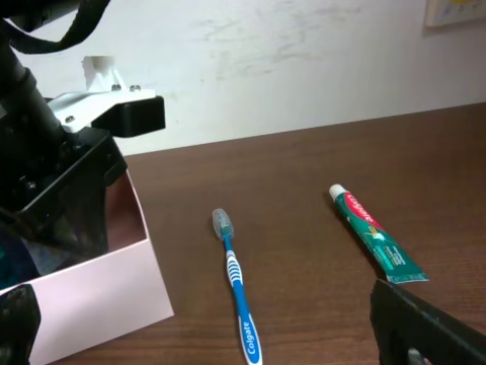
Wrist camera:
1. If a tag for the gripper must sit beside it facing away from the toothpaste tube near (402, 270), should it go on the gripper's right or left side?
Left.
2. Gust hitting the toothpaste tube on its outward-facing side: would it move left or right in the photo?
Left.
